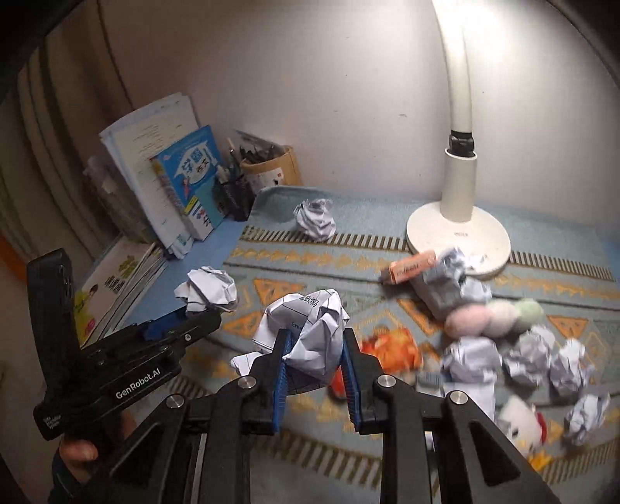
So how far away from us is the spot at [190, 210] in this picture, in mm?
401 mm
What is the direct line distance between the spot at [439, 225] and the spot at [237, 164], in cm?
34.8 cm
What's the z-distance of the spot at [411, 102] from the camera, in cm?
25.3 cm
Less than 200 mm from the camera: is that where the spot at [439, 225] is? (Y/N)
N
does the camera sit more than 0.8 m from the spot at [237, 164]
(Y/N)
N
